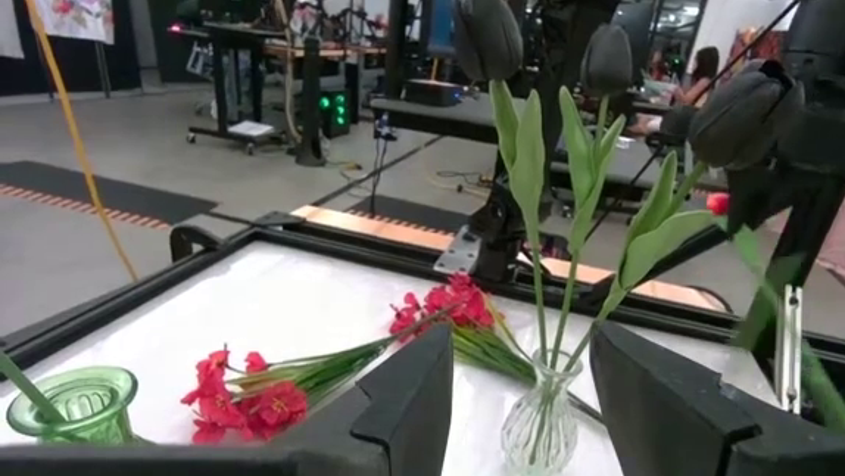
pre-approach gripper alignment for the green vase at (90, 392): Left: 21 centimetres and down: 9 centimetres
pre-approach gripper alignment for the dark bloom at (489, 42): Left: 0 centimetres and up: 8 centimetres
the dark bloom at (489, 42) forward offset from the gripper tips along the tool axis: 16 centimetres
